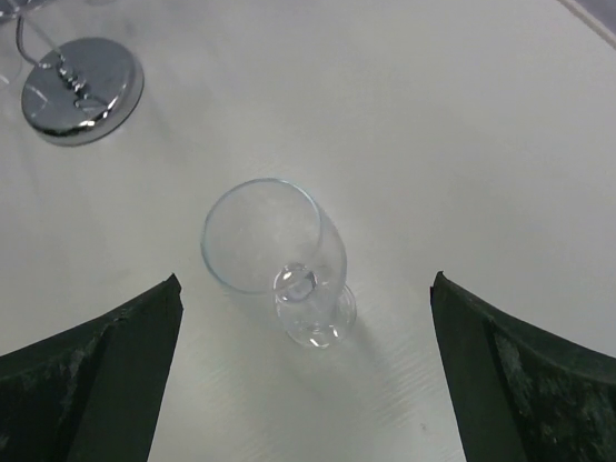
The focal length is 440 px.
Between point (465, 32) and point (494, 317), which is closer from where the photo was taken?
point (494, 317)

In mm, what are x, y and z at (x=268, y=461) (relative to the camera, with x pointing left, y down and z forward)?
(32, 188, 353)

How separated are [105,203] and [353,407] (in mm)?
331

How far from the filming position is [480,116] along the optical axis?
1.444 feet

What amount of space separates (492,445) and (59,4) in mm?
738

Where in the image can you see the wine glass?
[278, 263]

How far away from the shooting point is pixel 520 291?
37.0 cm

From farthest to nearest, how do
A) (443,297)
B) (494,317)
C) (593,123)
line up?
(593,123), (443,297), (494,317)

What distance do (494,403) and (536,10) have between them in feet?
1.727

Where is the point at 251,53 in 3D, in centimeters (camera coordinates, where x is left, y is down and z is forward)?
(6.7, -21.1, 52.1)

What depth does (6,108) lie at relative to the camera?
55.3 centimetres

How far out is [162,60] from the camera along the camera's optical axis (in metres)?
0.540

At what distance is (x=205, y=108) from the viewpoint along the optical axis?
0.501 m

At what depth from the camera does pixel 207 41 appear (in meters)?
0.540

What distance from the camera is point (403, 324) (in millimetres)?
376

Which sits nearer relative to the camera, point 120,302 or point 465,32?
point 120,302

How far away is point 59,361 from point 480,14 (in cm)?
54.5

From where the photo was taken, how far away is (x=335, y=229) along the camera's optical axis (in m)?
0.416
